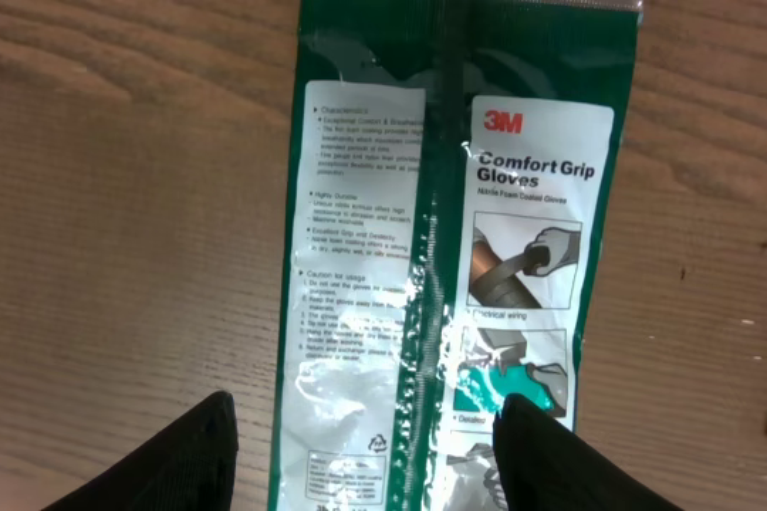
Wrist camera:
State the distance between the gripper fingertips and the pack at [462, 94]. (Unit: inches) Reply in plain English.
Straight-line range from the fingertips to the pack at [462, 94]: 5.5 inches.
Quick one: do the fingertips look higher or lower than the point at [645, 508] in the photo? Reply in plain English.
In the photo, the fingertips appear higher than the point at [645, 508].
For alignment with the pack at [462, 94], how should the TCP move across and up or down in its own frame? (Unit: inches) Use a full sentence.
To center the pack at [462, 94] on the tool axis, the gripper moves 1.6 inches to the right and 1.9 inches up.
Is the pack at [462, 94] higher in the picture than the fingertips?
Yes.
